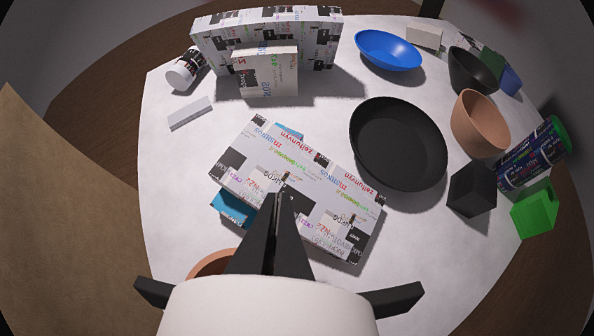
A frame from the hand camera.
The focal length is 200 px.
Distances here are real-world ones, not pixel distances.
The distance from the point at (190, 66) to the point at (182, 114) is 7.9 cm.
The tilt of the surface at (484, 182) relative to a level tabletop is 0°.
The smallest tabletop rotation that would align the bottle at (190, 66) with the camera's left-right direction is 74°.
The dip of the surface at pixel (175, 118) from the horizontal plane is 1°.
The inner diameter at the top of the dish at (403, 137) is 11.8 cm.
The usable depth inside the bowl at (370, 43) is 2.9 cm.
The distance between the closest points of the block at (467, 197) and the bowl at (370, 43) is 16.4 cm.
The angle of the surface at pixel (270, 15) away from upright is 71°.
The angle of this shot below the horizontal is 64°.
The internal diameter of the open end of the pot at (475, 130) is 10.1 cm.
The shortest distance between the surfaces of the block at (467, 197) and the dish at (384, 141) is 2.6 cm.
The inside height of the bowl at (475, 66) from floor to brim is 6.1 cm.
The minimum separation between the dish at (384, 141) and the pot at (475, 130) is 4.7 cm.
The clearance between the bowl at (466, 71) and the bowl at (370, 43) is 5.1 cm.
